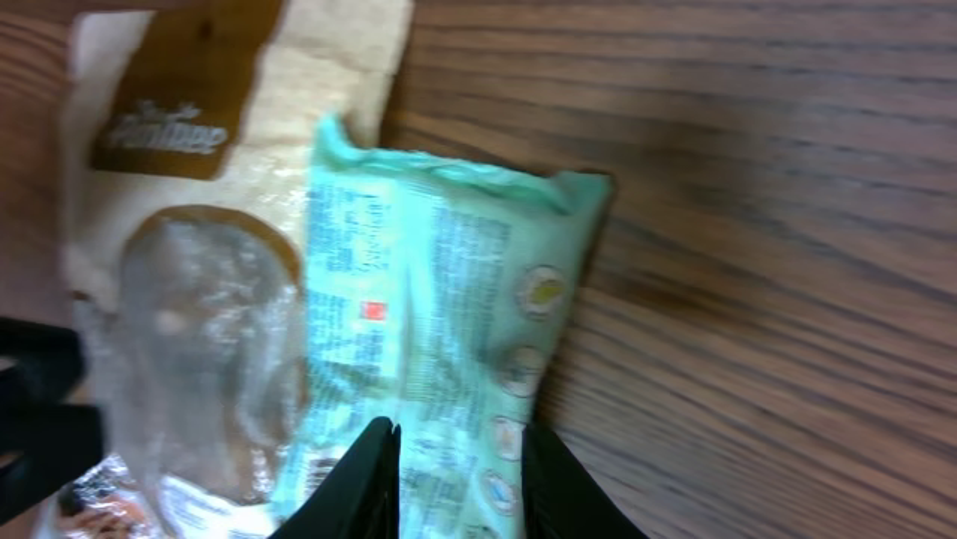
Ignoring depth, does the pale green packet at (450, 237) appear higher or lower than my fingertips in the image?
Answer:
higher
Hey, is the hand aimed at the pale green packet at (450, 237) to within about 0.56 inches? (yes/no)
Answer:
no
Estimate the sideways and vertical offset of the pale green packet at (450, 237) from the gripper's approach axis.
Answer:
left by 0.2 inches / up by 1.2 inches
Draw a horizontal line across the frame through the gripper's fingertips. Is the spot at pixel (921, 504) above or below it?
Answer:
below
